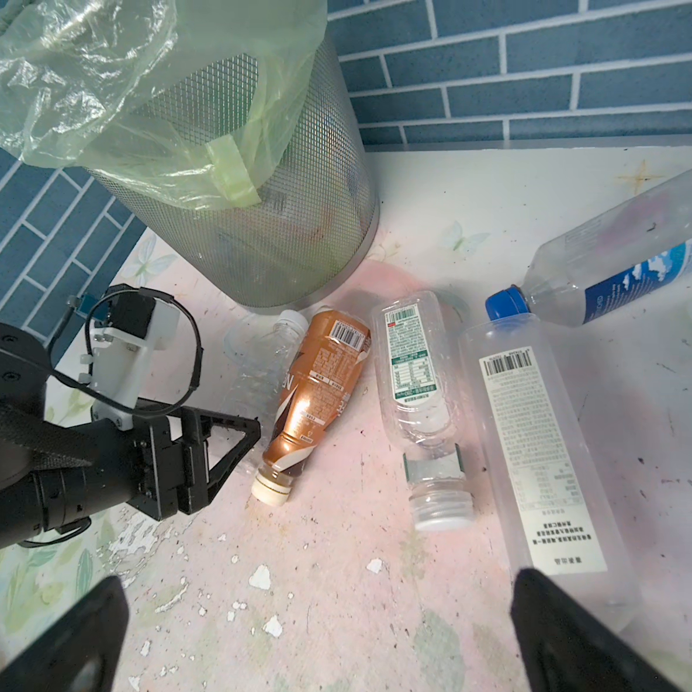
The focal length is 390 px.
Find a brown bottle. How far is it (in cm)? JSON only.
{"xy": [326, 366], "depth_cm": 32.5}
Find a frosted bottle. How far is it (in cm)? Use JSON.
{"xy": [665, 232], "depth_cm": 25.8}
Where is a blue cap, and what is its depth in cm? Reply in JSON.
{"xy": [505, 303], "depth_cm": 29.8}
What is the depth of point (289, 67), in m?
0.231
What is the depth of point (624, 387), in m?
0.280
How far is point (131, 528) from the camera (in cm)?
41.6
